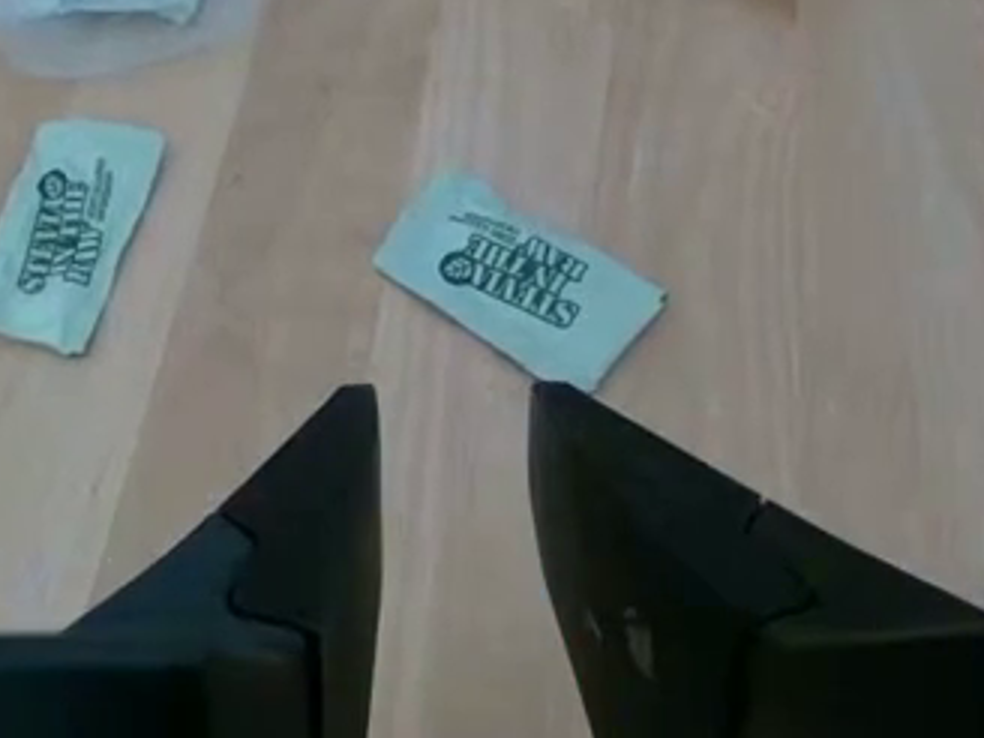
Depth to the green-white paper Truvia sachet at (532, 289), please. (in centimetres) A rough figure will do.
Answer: Around 22 cm
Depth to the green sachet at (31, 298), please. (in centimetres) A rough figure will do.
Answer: Around 23 cm
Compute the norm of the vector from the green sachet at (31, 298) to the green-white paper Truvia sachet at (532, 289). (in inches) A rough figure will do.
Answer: Around 5 in
